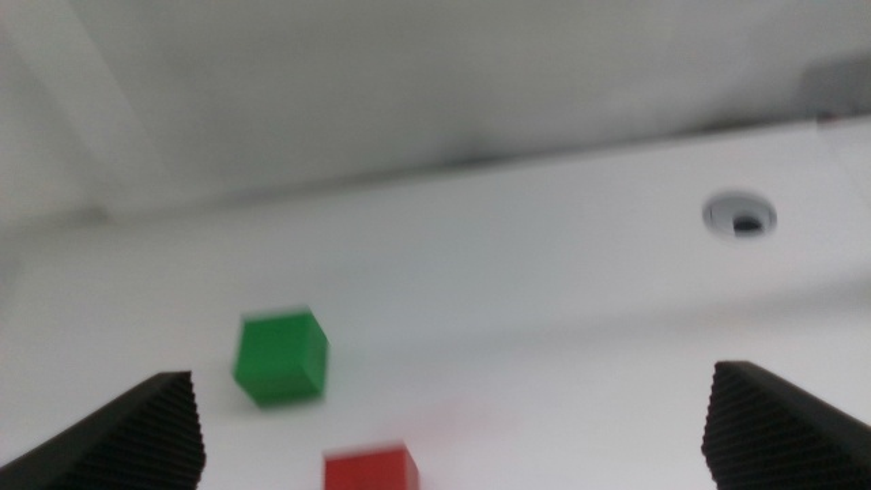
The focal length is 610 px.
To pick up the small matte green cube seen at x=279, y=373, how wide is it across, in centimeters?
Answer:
7.0 centimeters
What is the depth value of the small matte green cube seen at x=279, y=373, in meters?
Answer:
0.435 meters
